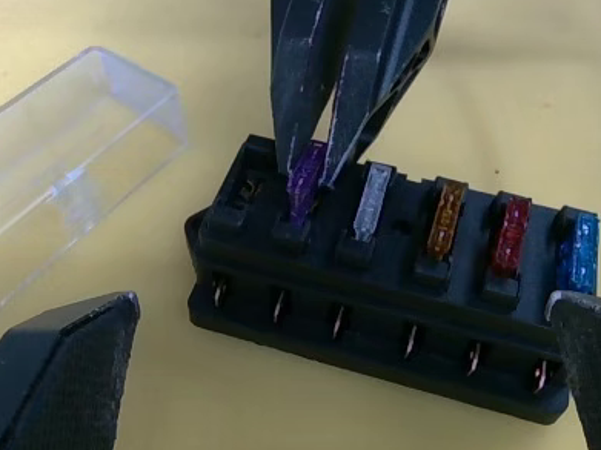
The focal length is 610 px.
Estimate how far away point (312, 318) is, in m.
0.15
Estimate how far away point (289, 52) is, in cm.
13.4
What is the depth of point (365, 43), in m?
0.12
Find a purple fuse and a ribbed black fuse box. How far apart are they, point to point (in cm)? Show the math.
Purple fuse: at (305, 180), depth: about 13.9 cm
Ribbed black fuse box: at (448, 327), depth: about 13.6 cm
Gap in the image plane: about 4.6 cm
Depth gap = 13.9 - 13.6 = 0.3 cm
Total distance = sqrt(gap in the image plane^2 + depth gap^2) = sqrt(4.6^2 + 0.3^2) = 4.6 cm
